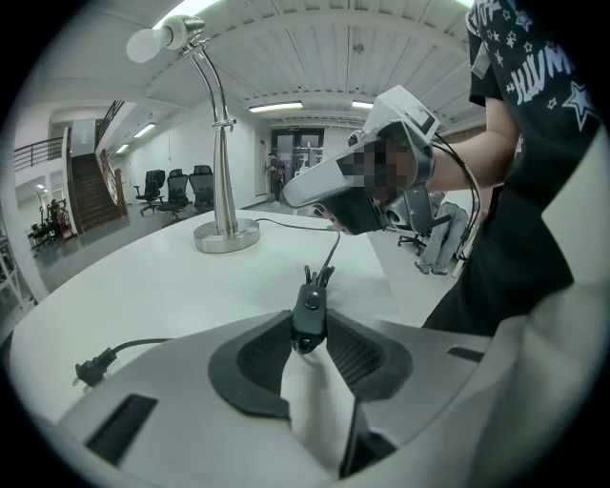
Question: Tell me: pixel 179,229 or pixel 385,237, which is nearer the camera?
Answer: Pixel 179,229 is nearer the lens.

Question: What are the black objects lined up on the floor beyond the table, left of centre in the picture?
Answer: They are office chairs.

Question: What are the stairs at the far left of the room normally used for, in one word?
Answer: Climbing

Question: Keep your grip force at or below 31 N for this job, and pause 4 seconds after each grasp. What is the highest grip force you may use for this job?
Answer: You may use a grip force of up to 31 N.

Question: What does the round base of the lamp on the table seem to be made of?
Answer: It seems to be made of shiny silver metal.

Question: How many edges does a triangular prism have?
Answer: A triangular prism has nine edges.

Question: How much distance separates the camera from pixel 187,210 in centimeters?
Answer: It's roughly 251.1 cm from the lens.

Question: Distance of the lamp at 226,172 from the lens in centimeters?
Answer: 25.9 cm, roughly.

